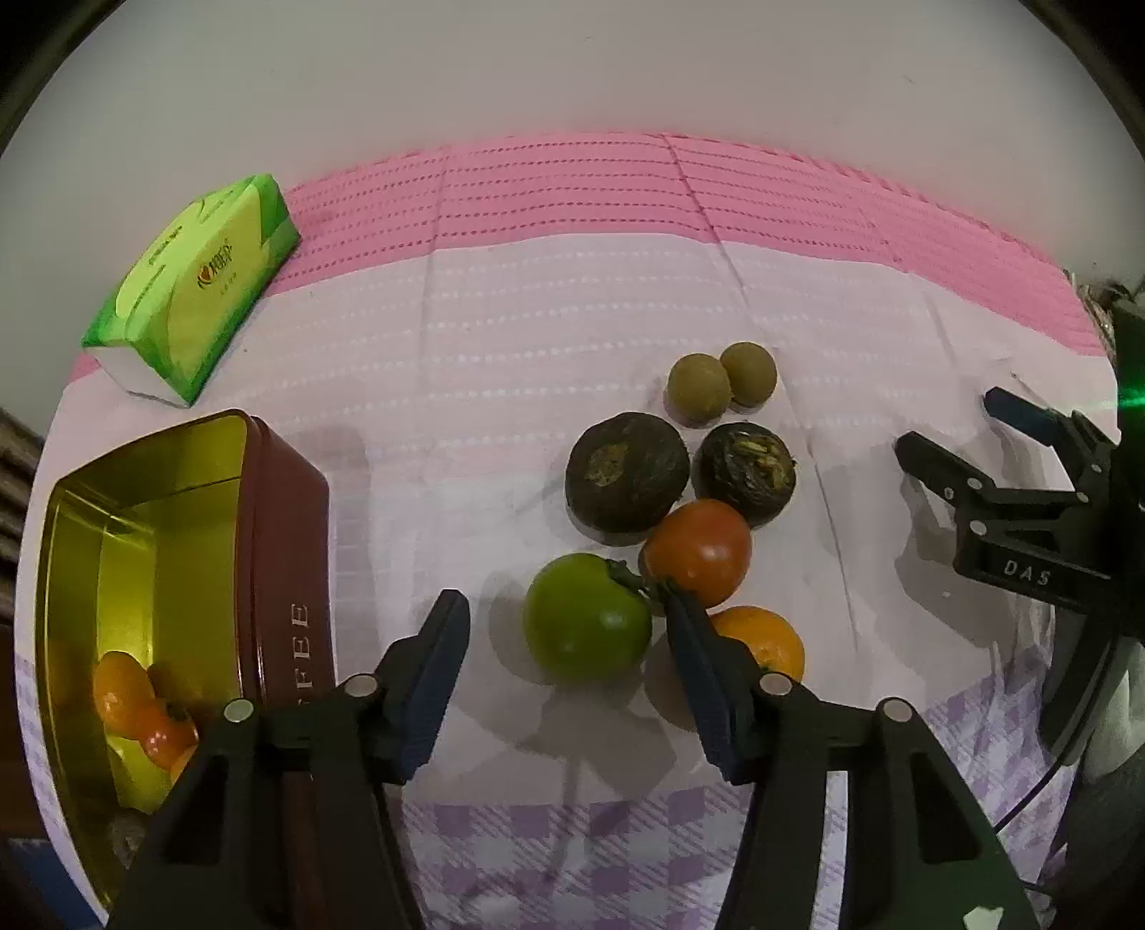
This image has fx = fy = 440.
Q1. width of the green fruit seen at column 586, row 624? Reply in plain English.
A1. The span of the green fruit seen at column 586, row 624 from edge to edge is 3.4 cm.

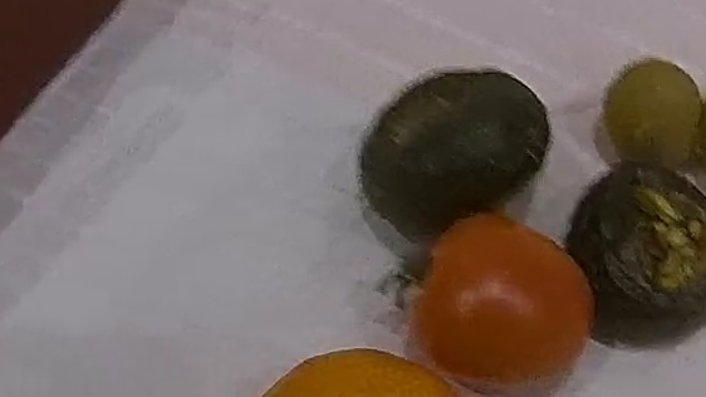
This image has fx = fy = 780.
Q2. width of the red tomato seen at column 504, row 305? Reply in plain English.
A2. The span of the red tomato seen at column 504, row 305 from edge to edge is 3.1 cm.

